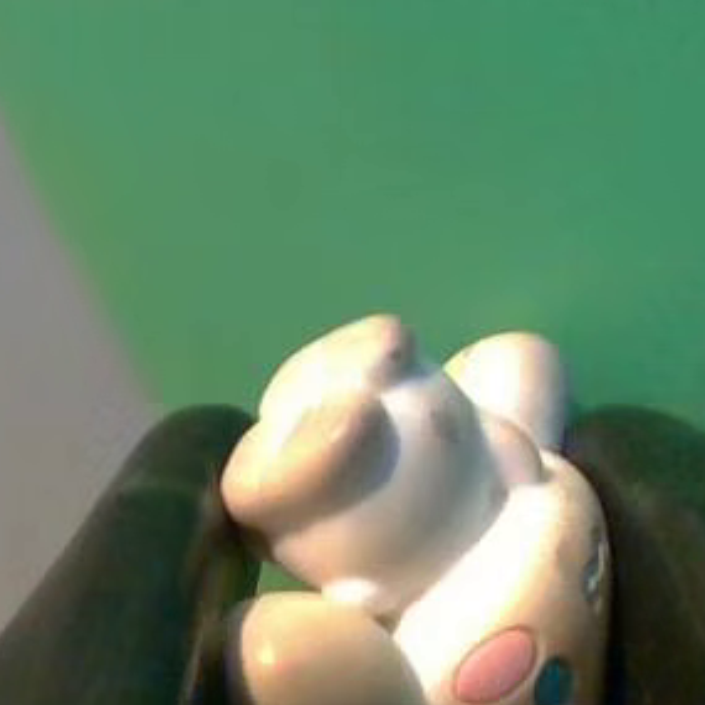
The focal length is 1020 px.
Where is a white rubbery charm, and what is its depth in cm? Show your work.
Pixel: (401, 481)
Endpoints: (283, 568), (607, 568)
Apparent size = 607 - 283 = 324 px
Physical size ≈ 2.6 cm
Distance from the camera = focal length × physical size / apparent size = 1020 × 2.6 / 324 = 8.2 cm
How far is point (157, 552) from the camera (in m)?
0.073
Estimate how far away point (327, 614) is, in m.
0.075
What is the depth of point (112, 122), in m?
0.111
